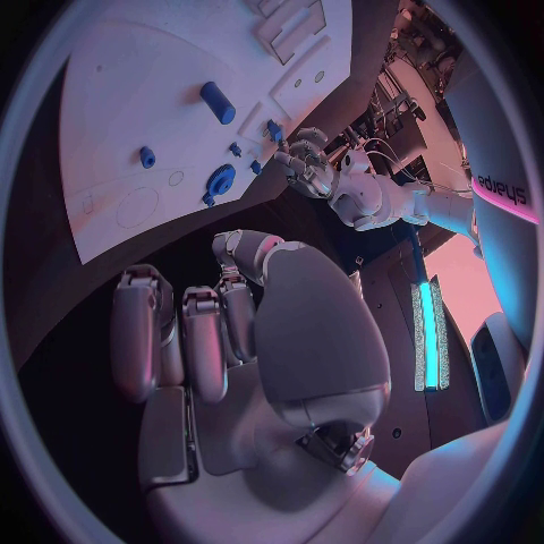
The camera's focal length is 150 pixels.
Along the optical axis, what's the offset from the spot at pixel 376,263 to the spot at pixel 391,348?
around -3.6 ft
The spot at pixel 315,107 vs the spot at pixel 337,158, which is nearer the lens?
the spot at pixel 315,107
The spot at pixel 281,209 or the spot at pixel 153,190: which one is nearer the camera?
the spot at pixel 153,190
